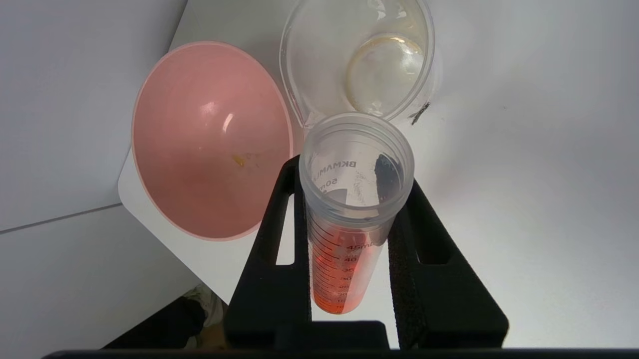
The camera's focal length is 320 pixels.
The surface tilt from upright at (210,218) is 15 degrees.
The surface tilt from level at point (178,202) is 74 degrees.
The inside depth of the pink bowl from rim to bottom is 7 centimetres.
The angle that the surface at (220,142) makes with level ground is 29 degrees.
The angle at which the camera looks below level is 67 degrees.
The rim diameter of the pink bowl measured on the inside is 13 centimetres.
